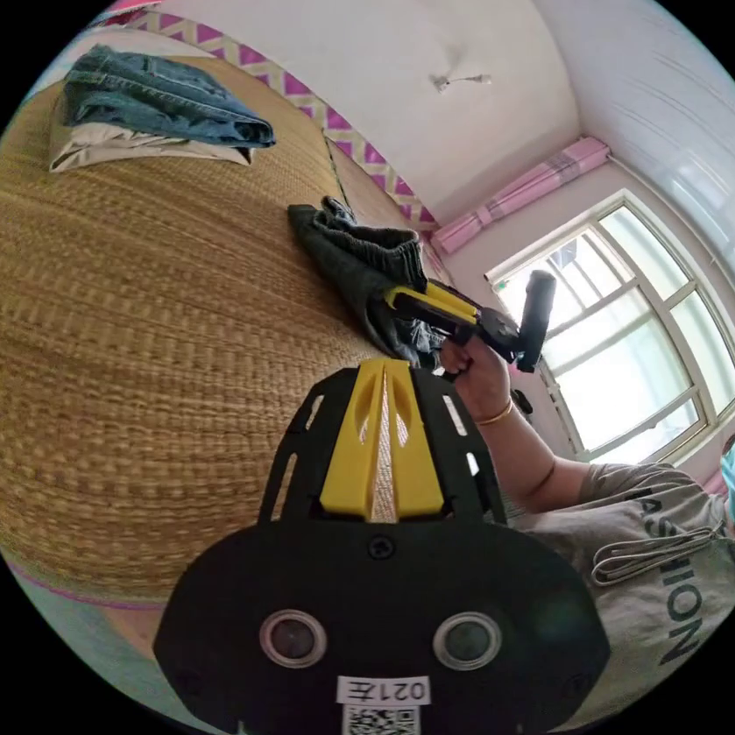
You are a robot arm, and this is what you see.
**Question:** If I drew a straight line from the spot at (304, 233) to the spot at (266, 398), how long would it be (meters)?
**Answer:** 0.35

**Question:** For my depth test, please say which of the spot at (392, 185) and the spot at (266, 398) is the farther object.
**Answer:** spot at (392, 185)

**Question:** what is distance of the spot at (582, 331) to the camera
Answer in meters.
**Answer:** 2.00

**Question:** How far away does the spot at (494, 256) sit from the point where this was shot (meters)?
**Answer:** 2.55

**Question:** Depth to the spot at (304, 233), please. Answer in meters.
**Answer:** 0.45

